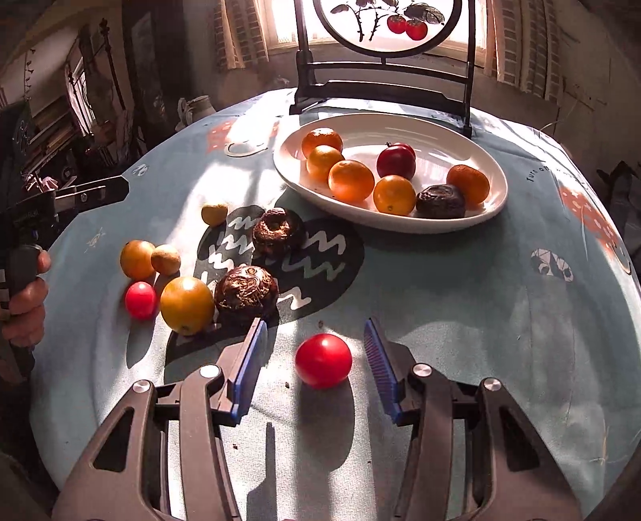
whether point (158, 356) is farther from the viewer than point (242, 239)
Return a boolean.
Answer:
false
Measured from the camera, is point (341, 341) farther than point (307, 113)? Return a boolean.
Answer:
false
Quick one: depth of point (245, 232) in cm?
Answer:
Depth: 21.6 cm.
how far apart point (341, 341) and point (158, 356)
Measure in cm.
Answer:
13.1 cm
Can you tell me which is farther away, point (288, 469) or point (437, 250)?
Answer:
My answer is point (437, 250).
